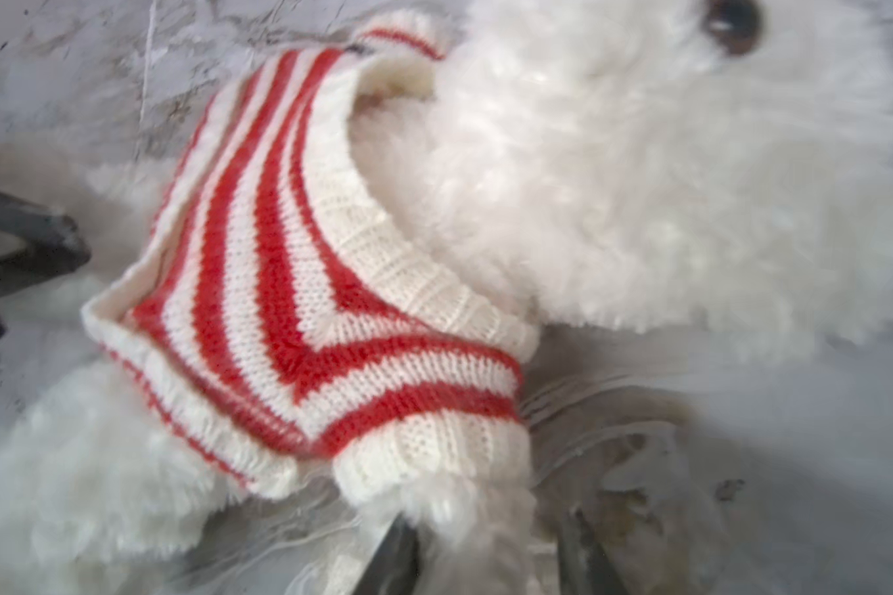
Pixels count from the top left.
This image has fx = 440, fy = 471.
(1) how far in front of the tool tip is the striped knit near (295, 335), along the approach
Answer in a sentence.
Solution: In the pointing direction, the distance still to close between the jaws and the striped knit is 3.0 cm.
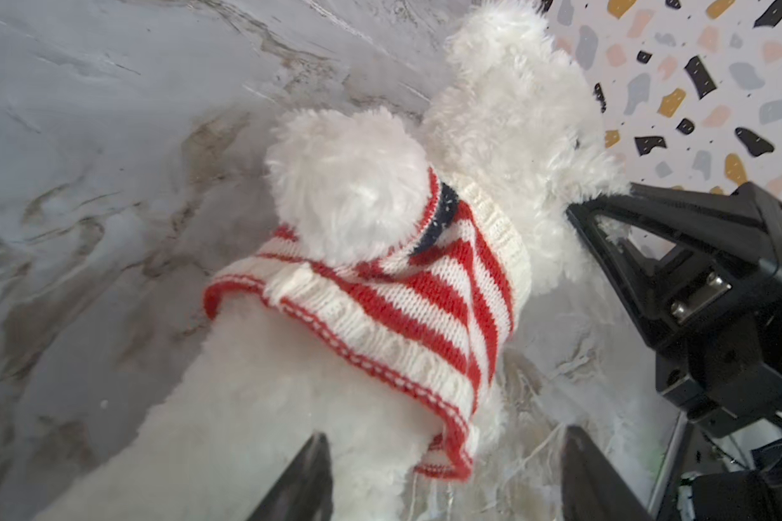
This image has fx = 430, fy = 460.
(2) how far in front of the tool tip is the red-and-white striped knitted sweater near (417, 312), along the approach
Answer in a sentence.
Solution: In the pointing direction, the distance still to close between the jaws and the red-and-white striped knitted sweater is 4.9 cm.
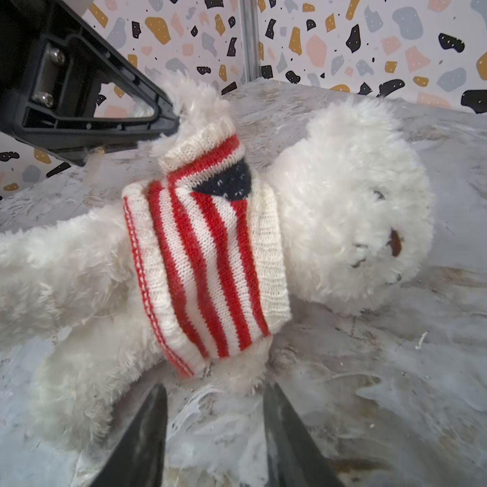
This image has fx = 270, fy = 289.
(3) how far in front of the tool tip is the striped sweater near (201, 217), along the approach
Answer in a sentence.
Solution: In the pointing direction, the distance still to close between the jaws and the striped sweater is 7.3 cm.
